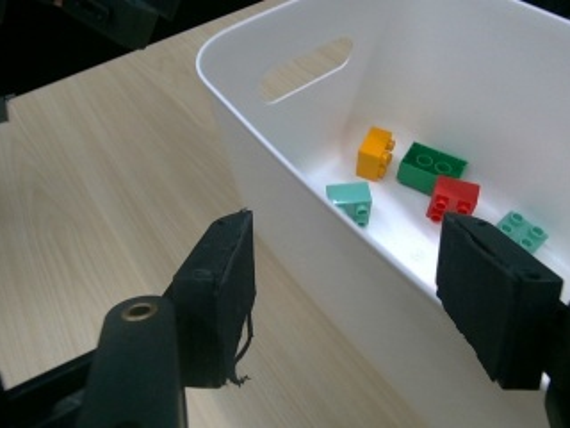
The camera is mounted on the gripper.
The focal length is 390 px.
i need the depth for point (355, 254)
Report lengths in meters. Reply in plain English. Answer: Point (355, 254) is at a depth of 0.149 m.
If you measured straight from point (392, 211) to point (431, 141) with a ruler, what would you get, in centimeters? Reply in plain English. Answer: The estimated distance from point (431, 141) to point (392, 211) is 7.1 cm.
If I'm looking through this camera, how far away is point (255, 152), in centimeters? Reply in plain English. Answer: Point (255, 152) has a depth from the camera of 18.1 cm.
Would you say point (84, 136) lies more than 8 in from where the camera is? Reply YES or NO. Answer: YES
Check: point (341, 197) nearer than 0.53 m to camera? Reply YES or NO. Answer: YES
